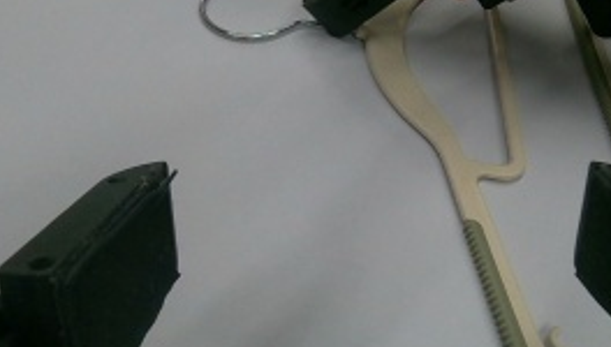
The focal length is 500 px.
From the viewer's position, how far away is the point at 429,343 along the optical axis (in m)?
0.16

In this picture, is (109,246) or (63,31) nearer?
(109,246)

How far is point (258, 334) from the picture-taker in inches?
6.15

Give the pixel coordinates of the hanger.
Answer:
[424, 100]

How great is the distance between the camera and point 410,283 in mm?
170

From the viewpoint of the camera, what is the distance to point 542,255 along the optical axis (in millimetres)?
181

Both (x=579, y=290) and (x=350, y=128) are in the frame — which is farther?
(x=350, y=128)

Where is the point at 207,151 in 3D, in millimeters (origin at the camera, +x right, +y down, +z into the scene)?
(-38, -9, 195)

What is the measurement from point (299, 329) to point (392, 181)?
2.70 inches

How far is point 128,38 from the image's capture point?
0.750 feet

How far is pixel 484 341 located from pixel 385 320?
3.3 cm

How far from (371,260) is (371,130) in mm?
60

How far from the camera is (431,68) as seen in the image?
0.775ft

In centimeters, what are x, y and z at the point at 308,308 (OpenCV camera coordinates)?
(0.1, 4.3, 16.2)

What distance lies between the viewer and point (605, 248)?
8.8cm

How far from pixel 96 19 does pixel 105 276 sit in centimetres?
19.7

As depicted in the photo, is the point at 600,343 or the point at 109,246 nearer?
the point at 109,246

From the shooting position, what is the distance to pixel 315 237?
17.8cm
